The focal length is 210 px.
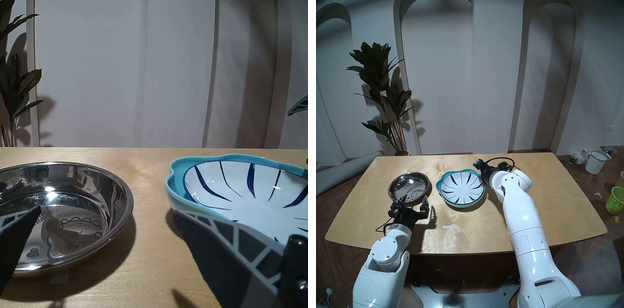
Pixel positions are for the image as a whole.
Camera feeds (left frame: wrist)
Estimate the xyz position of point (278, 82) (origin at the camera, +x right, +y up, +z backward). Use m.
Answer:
(1.159, 0.650, -1.898)

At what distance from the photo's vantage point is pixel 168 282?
0.544 ft

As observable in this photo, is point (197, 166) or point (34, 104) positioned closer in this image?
point (197, 166)

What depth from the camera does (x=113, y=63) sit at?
1510 millimetres

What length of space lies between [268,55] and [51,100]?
1953 millimetres

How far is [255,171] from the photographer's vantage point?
1.074 ft

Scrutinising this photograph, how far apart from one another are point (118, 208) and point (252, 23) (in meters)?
2.16

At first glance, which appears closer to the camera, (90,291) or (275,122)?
(90,291)

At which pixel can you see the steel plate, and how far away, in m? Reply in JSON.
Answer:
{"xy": [75, 228], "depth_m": 0.206}

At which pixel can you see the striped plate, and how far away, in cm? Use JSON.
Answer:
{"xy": [268, 203], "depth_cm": 28.7}

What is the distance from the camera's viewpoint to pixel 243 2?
1673 millimetres

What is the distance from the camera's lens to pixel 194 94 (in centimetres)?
157.4

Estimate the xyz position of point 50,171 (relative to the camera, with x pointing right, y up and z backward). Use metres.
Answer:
(-0.140, -0.025, -0.263)

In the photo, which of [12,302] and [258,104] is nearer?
[12,302]

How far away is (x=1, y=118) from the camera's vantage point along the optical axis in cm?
112.4

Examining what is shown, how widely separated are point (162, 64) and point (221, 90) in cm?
65.7

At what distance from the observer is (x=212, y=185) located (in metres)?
0.31

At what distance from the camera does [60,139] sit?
156.7 cm

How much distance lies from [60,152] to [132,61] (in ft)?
4.29
